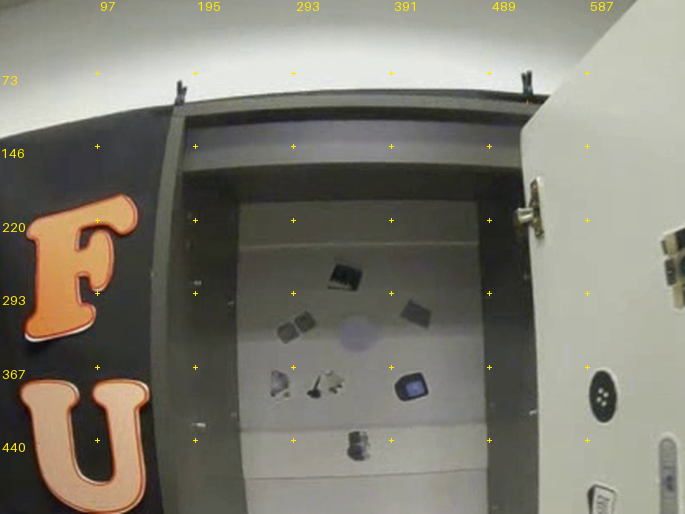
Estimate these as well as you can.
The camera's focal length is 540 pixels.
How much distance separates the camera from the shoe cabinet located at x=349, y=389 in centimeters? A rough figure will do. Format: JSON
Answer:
{"estimate_cm": 72}
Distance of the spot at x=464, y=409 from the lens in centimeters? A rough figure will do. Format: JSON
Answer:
{"estimate_cm": 71}
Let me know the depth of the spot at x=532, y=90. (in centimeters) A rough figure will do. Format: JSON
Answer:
{"estimate_cm": 118}
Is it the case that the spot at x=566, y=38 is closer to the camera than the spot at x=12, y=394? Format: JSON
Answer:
{"estimate": false}
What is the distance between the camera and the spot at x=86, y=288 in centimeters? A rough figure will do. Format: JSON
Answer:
{"estimate_cm": 93}
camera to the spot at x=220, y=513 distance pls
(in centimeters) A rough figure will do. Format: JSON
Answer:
{"estimate_cm": 52}
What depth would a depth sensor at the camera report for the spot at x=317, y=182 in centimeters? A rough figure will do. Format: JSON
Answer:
{"estimate_cm": 63}
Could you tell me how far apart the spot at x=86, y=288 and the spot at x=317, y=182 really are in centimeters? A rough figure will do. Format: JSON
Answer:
{"estimate_cm": 55}
